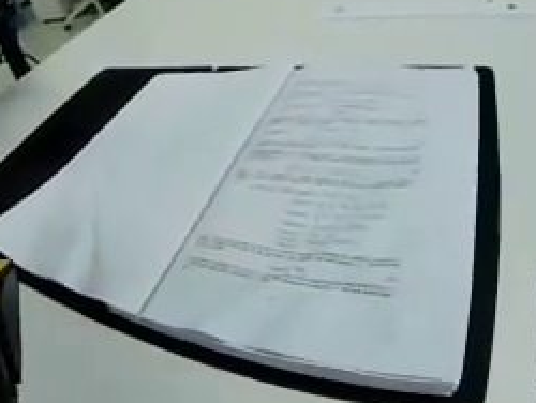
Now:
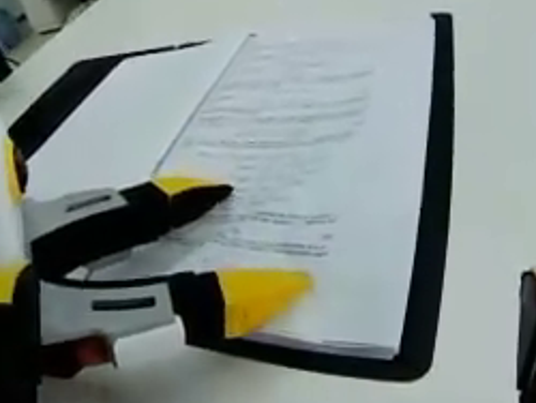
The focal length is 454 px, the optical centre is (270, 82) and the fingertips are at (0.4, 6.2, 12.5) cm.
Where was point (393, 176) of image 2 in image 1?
[448, 226]
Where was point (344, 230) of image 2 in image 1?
[406, 274]
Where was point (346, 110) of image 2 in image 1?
[400, 157]
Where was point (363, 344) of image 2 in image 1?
[429, 379]
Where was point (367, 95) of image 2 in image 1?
[420, 144]
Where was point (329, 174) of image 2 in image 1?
[388, 220]
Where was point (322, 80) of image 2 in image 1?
[373, 123]
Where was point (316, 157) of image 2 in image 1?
[374, 202]
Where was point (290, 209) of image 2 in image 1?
[352, 250]
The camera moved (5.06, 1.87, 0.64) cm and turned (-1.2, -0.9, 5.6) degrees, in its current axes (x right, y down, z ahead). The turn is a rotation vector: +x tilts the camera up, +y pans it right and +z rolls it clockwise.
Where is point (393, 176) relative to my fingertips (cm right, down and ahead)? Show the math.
Match in image 1: (448, 226)
Lens distortion: too large to triangulate
Depth ≈ 24.0 cm
Right of the camera ≈ 6.8 cm
Down from the camera ≈ 5.2 cm
From the fingertips = (right, down, depth) - fingertips = (6.8, 5.2, 24.0) - (0.4, 6.2, 12.5) = (6.4, -1.0, 11.5) cm
Would closing now pinch that exact spot? no
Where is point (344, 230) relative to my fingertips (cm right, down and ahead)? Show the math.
Match in image 1: (406, 274)
Lens distortion: too large to triangulate
Depth ≈ 21.8 cm
Right of the camera ≈ 3.7 cm
Down from the camera ≈ 7.5 cm
From the fingertips = (right, down, depth) - fingertips = (3.7, 7.5, 21.8) - (0.4, 6.2, 12.5) = (3.3, 1.3, 9.3) cm
Would closing now pinch that exact spot? no
